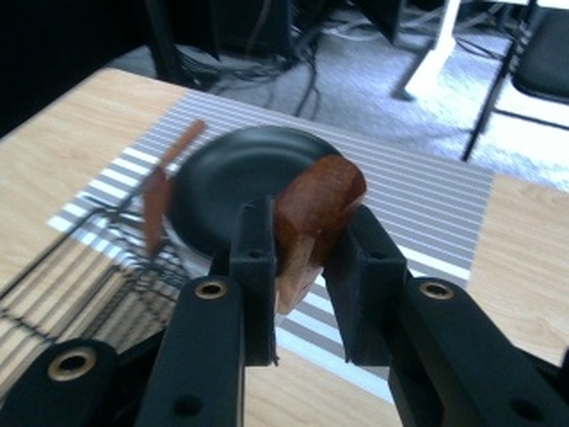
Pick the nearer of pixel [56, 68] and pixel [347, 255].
pixel [347, 255]
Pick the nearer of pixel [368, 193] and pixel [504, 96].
pixel [368, 193]
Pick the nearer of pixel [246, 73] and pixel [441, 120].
pixel [441, 120]
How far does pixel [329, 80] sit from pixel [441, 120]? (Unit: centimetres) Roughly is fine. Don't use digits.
forty-nine centimetres
